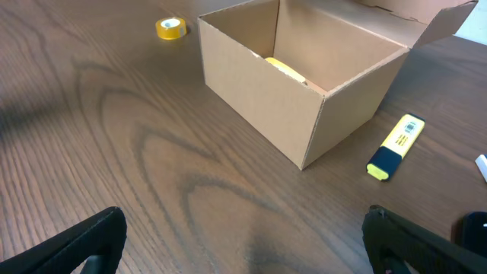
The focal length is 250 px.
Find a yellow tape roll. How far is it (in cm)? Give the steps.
Location: (170, 26)
Endpoints: (156, 28), (186, 28)
Size in pixels = 186 − 156 = 30 px
True size ≈ 5.5 cm
Depth = focal length × true size ÷ size in pixels = 250 × 5.5 ÷ 30 = 45.8 cm
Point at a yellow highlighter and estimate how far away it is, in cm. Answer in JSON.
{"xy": [383, 164], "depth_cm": 25.3}
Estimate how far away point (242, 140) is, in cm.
29.2
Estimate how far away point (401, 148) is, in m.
0.268
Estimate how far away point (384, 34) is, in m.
0.266
